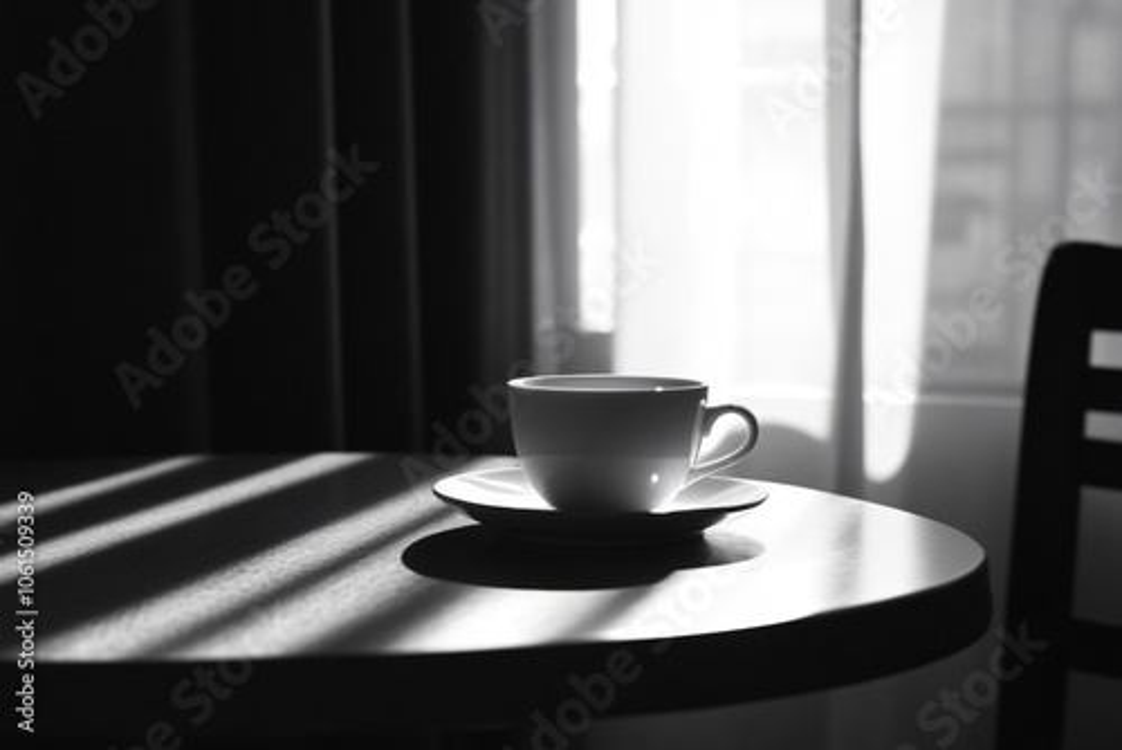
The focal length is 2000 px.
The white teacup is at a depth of 87.0 cm.
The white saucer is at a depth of 86.4 cm.
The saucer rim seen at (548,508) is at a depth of 90.2 cm.
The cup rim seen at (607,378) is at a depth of 94.2 cm.
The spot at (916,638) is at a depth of 78.4 cm.
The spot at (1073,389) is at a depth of 107.8 cm.
